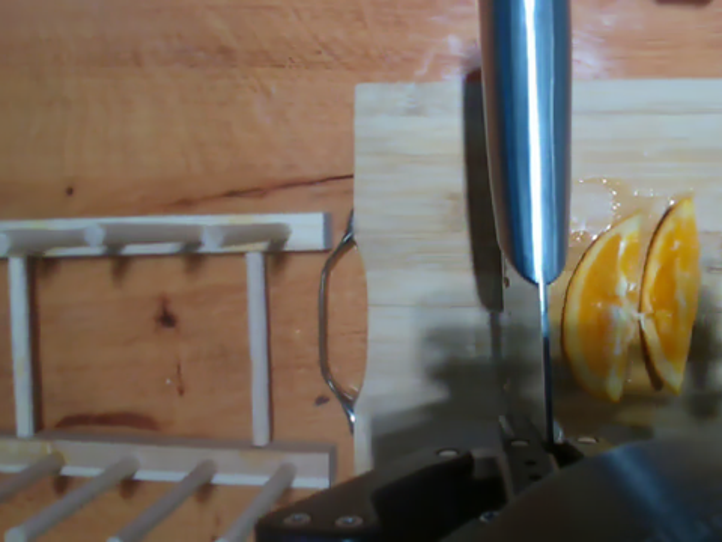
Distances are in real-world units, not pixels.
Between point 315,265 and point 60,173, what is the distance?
15.1cm

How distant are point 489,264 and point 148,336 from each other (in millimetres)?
192

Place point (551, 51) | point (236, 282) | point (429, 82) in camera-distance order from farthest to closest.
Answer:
point (236, 282), point (429, 82), point (551, 51)

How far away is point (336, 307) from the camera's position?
36.8 centimetres

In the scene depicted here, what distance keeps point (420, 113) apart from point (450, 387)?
0.455ft

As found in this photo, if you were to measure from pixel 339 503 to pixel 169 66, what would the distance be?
314 mm

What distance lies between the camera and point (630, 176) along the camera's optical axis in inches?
12.71

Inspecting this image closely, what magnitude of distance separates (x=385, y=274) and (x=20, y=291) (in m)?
0.199

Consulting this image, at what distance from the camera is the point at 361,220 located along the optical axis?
34.6 centimetres

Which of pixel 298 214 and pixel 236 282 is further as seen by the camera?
pixel 236 282

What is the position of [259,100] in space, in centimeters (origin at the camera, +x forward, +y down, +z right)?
(37.0, -9.1, -5.4)

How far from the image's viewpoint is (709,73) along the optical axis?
329mm

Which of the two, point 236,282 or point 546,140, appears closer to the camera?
point 546,140

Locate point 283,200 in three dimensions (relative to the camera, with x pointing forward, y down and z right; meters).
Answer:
(0.370, -0.038, -0.041)

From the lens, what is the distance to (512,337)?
33.6 cm

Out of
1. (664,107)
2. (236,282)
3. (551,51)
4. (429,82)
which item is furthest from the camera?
(236,282)

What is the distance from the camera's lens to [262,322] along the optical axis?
365mm

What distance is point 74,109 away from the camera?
388 millimetres

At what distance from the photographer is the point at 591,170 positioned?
1.069ft

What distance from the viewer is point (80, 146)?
388mm

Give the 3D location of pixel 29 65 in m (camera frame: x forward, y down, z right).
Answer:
(0.391, -0.113, -0.182)

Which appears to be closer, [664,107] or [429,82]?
[664,107]

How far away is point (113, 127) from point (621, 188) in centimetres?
27.1
